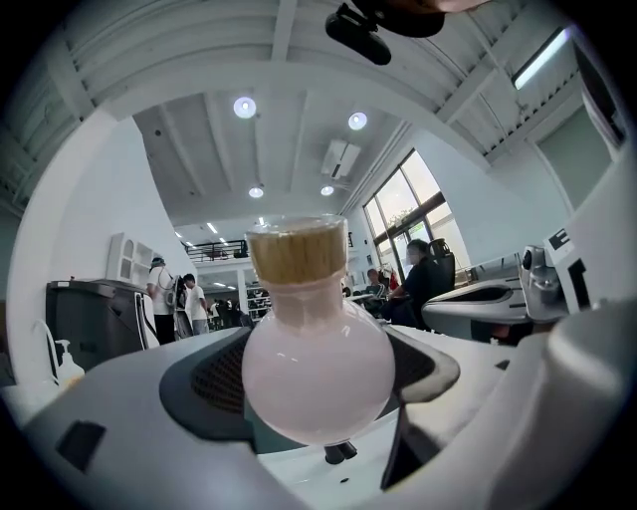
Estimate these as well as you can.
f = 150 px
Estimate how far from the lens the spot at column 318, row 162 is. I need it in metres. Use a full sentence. The spot at column 318, row 162 lies at roughly 5.40m from the camera.
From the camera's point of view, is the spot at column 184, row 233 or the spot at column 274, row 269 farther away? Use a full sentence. Given the spot at column 274, row 269 and the spot at column 184, row 233, the farther one from the lens is the spot at column 184, row 233.
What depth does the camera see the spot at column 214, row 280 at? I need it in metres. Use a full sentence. The range from the camera to the spot at column 214, row 280 is 5.69m.
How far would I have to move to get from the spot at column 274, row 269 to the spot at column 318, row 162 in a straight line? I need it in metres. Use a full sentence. distance from the spot at column 274, row 269 to the spot at column 318, row 162 is roughly 6.50m
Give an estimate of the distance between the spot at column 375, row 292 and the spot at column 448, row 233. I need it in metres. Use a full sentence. The 3D distance between the spot at column 375, row 292 and the spot at column 448, row 233 comes to 2.73m.
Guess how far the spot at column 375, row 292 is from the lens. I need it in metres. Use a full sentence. From the lens, the spot at column 375, row 292 is about 2.69m away.
